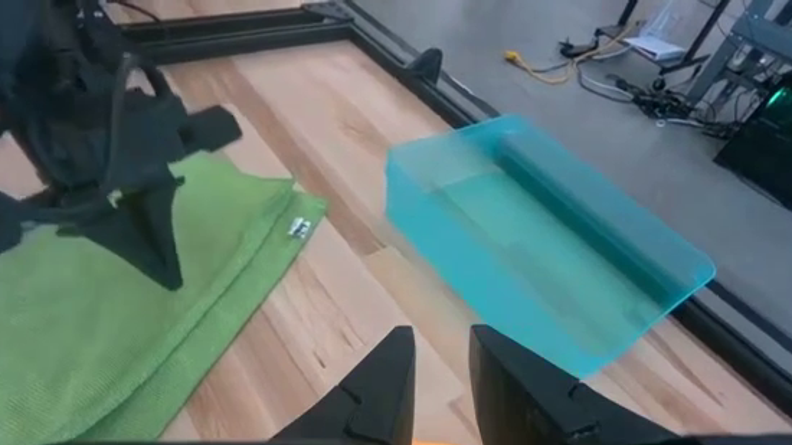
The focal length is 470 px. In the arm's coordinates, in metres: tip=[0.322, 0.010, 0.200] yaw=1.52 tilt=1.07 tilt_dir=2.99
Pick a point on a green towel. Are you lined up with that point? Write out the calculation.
Green towel: at (254, 236)
Where the gripper would land, going straight down: below the picture
Gap right in the picture ≈ -0.096 m
Gap up in the picture ≈ 0.227 m
Picture right, in the arm's axes = (cos(yaw), sin(yaw)) = (cos(1.52), sin(1.52)) = (0.051, 0.999)
Picture up, in the arm's axes = (-sin(yaw), cos(yaw)) = (-0.999, 0.051)
Move = gap right × picture right + gap up × picture up = -0.096 × (0.051, 0.999) + 0.227 × (-0.999, 0.051) = (-0.232, -0.084) m
Target = tip + move = (0.322, 0.010) + (-0.232, -0.084) = (0.090, -0.074) m
Distance to move = √((-0.232)² + (-0.084)²) = 0.247 m
Lined up (within 0.02 m)? 0.247 ≥ 0.02, so no
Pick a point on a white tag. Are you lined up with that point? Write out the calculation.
White tag: at (300, 228)
Where the gripper would land, going straight down: below the picture
Gap right in the picture ≈ -0.058 m
Gap up in the picture ≈ 0.245 m
Picture right, in the arm's axes = (cos(yaw), sin(yaw)) = (cos(1.52), sin(1.52)) = (0.051, 0.999)
Picture up, in the arm's axes = (-sin(yaw), cos(yaw)) = (-0.999, 0.051)
Move = gap right × picture right + gap up × picture up = -0.058 × (0.051, 0.999) + 0.245 × (-0.999, 0.051) = (-0.248, -0.045) m
Target = tip + move = (0.322, 0.010) + (-0.248, -0.045) = (0.074, -0.035) m
Distance to move = √((-0.248)² + (-0.045)²) = 0.252 m
Lined up (within 0.02 m)? 0.252 ≥ 0.02, so no
